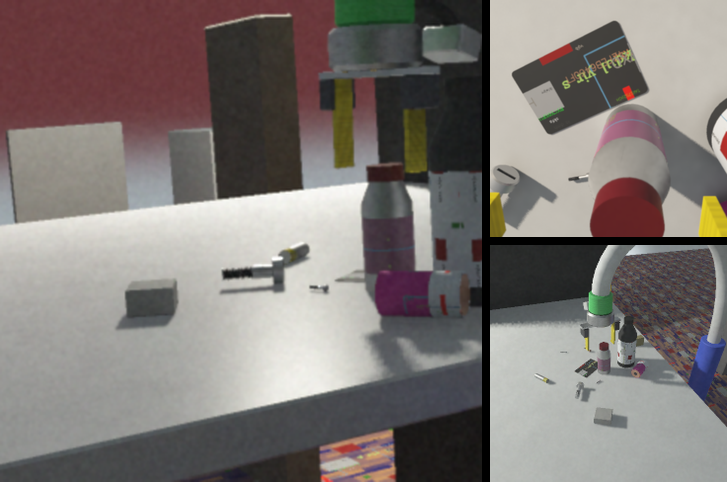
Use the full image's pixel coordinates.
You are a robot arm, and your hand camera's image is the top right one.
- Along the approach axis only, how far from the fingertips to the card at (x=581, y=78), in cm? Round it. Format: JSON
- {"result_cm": 10}
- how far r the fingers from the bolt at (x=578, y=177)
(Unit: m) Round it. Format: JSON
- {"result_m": 0.11}
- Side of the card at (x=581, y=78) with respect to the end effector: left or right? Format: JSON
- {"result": "left"}
